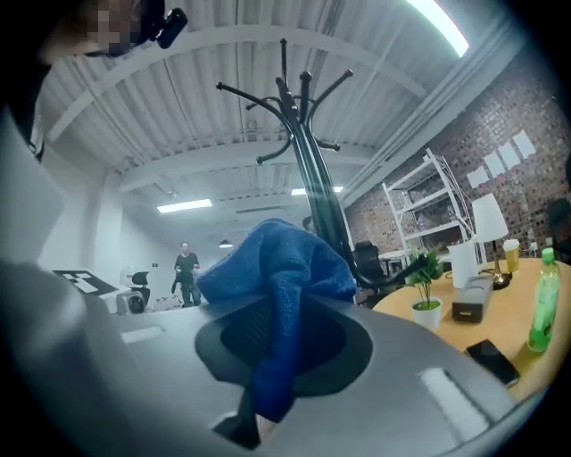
In this picture, how far from the camera is point (235, 199)? No need to be exact. Write numbers in words.
Answer: twelve feet
Which is farther from the spot the photo was taken from, point (165, 209) or the cloth located at (286, 268)?
Answer: point (165, 209)
Looking at this photo, what's the depth of point (165, 220)? No need to be exact. Write numbers in words.
Answer: eleven feet
depth of point (355, 221)
No need to be exact. Write numbers in words.
Answer: thirteen feet
Has point (351, 132) got more than 3 feet of space between it and the camera? Write 1 for yes and 0 for no.
Answer: 1
Can you tell how far point (267, 199) is from the camera? No need to be exact. Write numbers in words.
Answer: thirteen feet
